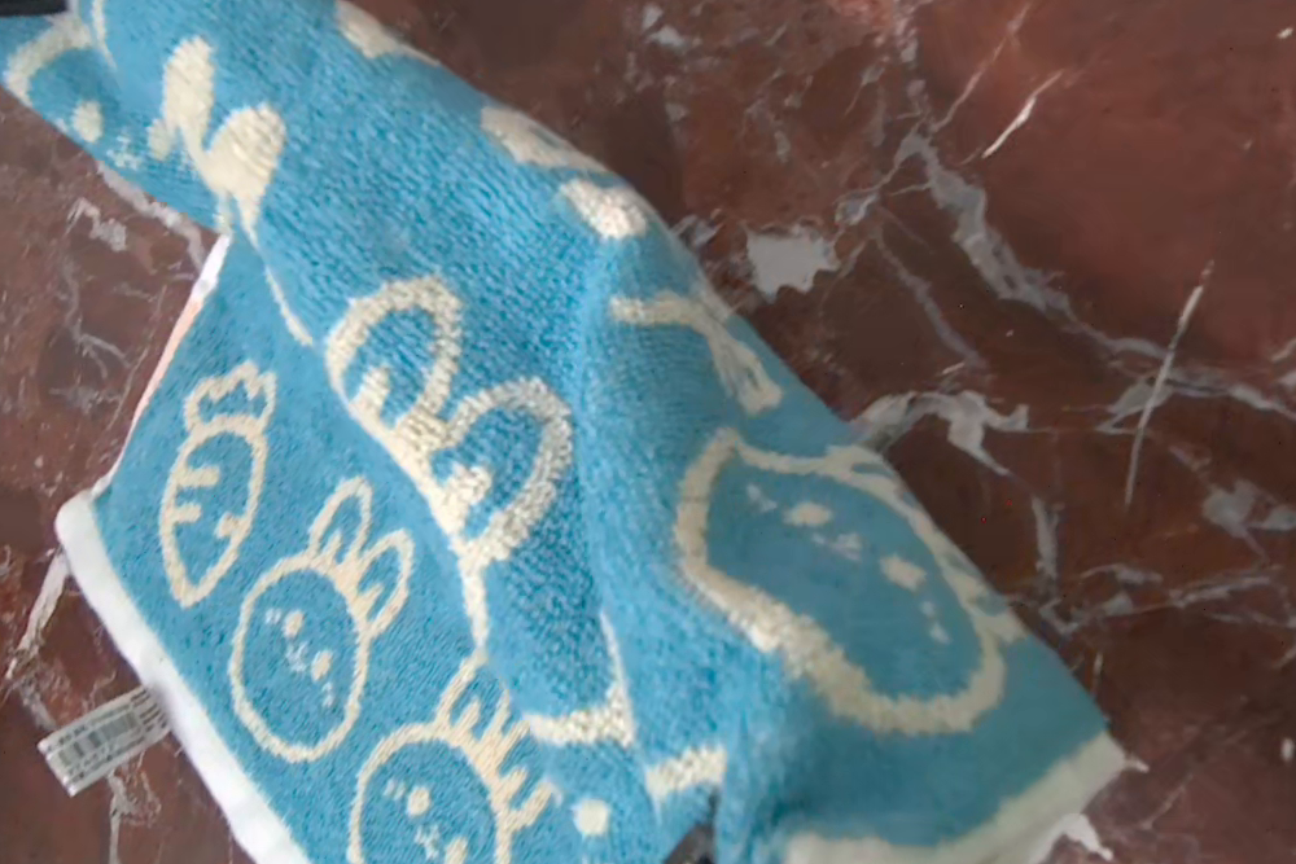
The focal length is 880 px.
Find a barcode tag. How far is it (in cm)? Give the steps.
Location: (125, 726)
Edge pixels: (52, 770), (159, 704)
Size in the image = √((159 − 52)² + (770 − 704)²) = 126 px
True size ≈ 3.8 cm
Distance = focal length × true size ÷ size in the image = 880 × 3.8 ÷ 126 = 26.5 cm
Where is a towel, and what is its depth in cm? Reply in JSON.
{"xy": [522, 596], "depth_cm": 14.2}
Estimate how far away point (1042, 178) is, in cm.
17.3
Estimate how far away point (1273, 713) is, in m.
0.147
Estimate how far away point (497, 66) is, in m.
0.234
